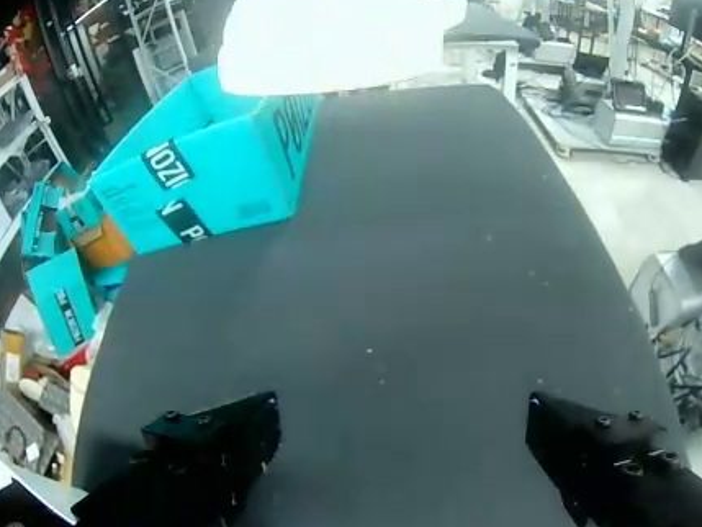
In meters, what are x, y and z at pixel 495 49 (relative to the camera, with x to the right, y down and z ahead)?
(0.507, -0.818, 1.042)

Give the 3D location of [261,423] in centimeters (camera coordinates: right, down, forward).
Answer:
(-2.7, 4.5, 9.0)

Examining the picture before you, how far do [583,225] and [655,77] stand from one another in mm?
3761

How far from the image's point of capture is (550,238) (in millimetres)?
351

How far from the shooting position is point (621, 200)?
129.3 centimetres

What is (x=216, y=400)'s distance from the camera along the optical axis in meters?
0.309

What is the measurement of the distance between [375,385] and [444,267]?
144 millimetres

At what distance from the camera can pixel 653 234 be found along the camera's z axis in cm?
112.7

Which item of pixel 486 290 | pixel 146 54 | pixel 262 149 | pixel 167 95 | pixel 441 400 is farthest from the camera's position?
pixel 146 54

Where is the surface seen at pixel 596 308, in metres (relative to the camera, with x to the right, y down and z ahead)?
(0.244, 0.044, 0.282)

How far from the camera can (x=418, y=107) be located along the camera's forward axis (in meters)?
0.613

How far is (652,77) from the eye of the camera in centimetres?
208.6

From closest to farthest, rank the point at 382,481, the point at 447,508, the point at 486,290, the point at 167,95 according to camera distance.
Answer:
1. the point at 447,508
2. the point at 382,481
3. the point at 486,290
4. the point at 167,95

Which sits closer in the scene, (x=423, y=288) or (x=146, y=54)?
(x=423, y=288)

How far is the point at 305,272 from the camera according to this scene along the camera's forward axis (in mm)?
390

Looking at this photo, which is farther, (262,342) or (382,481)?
(262,342)

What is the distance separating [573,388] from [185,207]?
49.0 cm

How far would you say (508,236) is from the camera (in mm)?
364

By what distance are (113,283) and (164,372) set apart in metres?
1.378

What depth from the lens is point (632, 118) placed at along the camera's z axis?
1.272 meters

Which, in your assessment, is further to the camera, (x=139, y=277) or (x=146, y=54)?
(x=146, y=54)

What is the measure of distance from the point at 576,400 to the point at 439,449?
12.7 centimetres

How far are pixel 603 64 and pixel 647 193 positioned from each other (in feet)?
3.160
